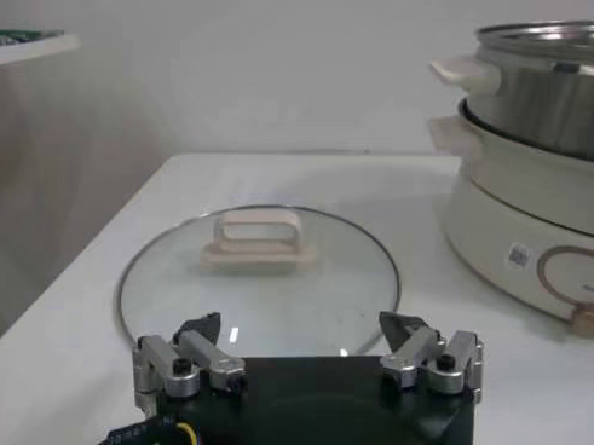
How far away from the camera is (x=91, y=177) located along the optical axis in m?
0.784

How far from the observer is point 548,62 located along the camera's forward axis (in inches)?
11.47

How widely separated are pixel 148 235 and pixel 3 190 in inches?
21.68

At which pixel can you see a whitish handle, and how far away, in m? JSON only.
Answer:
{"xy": [254, 237], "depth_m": 0.406}

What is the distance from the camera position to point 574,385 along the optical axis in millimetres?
302

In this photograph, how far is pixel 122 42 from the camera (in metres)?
0.660

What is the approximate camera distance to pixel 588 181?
0.294 meters

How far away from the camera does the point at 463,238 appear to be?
0.419 m

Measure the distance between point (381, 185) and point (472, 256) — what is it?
0.223 m

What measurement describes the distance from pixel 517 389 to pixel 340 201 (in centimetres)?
32.3

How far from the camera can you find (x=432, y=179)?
2.053 ft

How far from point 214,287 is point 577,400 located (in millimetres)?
311

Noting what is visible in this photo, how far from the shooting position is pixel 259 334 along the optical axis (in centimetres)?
34.4

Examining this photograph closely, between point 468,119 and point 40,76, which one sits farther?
point 40,76

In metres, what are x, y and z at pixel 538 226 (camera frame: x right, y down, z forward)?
(0.198, 0.004, 0.332)

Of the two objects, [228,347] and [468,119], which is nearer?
[228,347]

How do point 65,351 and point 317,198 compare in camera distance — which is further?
point 317,198

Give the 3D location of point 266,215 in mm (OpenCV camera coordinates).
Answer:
(-30, -6, 386)
